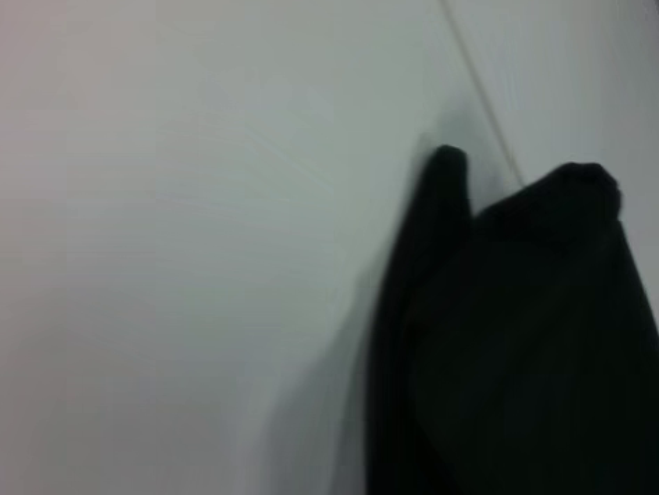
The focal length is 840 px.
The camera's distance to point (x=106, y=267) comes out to 154 millimetres.
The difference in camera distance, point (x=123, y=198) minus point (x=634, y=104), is -484 millimetres.
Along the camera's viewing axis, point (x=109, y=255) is 155 millimetres out.
